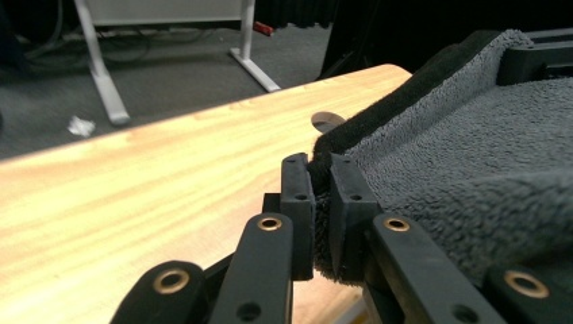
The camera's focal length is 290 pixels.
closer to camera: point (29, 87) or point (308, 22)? point (29, 87)
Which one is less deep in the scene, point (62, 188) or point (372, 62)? point (62, 188)
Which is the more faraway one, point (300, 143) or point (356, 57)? point (356, 57)
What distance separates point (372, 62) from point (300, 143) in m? 1.23
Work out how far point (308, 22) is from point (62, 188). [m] 2.38
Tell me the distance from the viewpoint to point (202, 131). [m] 0.32
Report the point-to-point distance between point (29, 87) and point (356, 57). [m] 1.42
